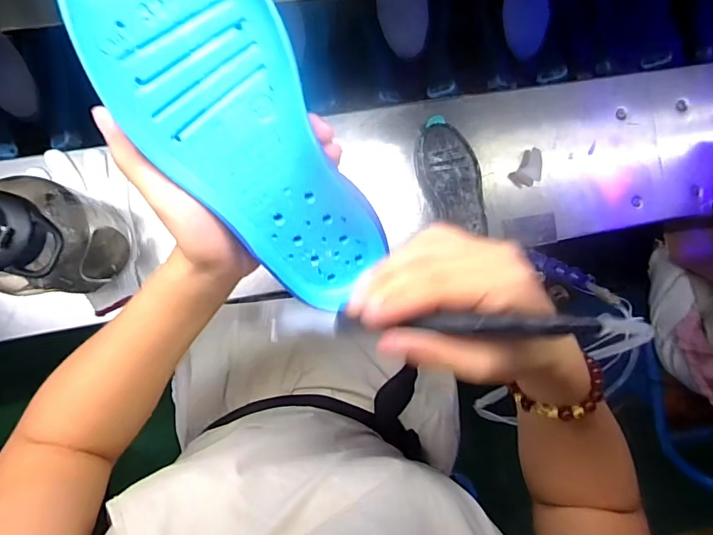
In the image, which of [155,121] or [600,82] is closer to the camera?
[155,121]

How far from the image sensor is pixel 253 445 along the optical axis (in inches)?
12.04

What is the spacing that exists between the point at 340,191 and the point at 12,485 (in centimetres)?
25.8

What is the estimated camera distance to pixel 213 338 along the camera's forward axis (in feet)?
1.616

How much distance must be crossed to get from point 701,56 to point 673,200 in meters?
0.314

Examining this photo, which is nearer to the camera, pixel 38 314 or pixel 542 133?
pixel 38 314

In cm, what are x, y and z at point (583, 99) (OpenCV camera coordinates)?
(35.2, -26.2, 72.9)

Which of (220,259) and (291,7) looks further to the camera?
(291,7)

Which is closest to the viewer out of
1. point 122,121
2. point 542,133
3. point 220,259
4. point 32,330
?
point 122,121

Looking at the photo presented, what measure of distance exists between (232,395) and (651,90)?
2.642 feet

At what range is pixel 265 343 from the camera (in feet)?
1.523

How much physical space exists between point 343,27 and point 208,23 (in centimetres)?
51.5

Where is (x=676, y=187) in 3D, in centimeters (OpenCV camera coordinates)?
(53.6, -13.4, 78.5)

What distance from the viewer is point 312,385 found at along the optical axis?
448mm

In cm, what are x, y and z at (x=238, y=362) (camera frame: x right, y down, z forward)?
(-11.7, 9.4, 46.5)

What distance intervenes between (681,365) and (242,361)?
0.897 meters

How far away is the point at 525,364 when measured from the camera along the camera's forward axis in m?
0.241

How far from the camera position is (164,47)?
0.720ft

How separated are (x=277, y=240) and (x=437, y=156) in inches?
17.12

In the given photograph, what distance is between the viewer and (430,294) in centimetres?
22.4

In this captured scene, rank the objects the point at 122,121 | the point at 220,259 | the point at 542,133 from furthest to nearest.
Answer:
the point at 542,133 → the point at 220,259 → the point at 122,121

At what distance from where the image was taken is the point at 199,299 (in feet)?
0.951

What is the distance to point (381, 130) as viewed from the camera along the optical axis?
68.7cm
